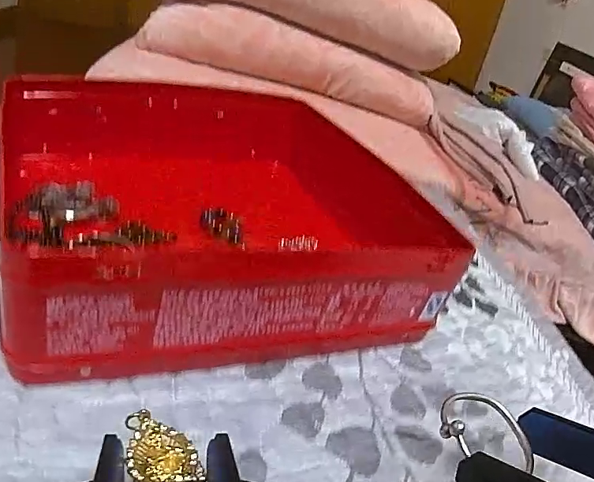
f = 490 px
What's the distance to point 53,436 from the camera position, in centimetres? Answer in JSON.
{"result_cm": 15.6}

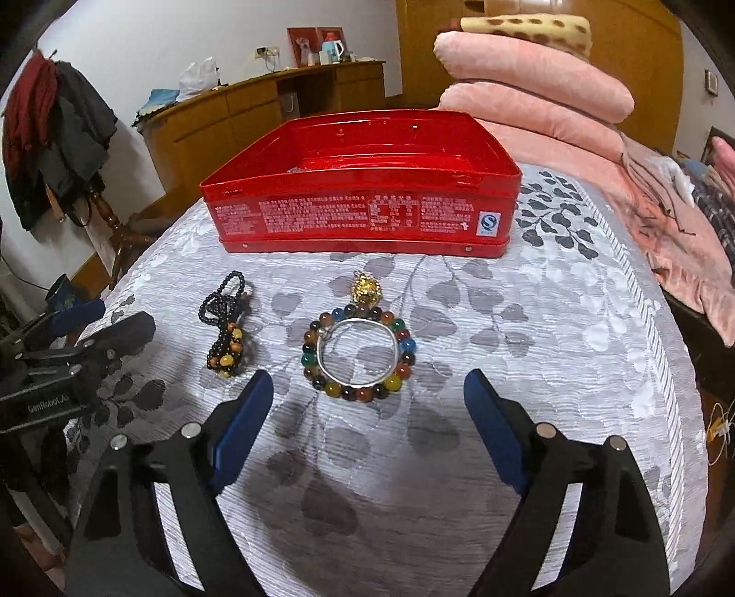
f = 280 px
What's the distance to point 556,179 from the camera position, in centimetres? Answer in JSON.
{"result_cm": 29.7}

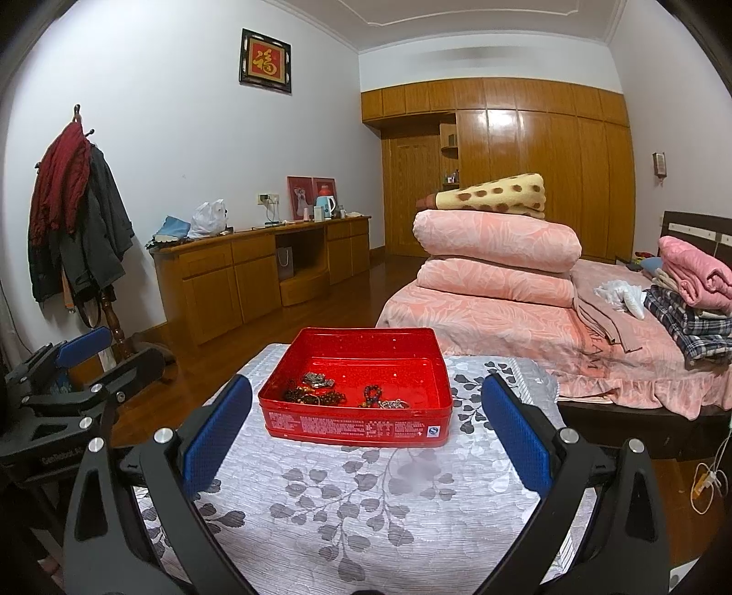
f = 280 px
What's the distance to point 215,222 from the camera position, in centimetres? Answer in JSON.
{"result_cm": 156.5}

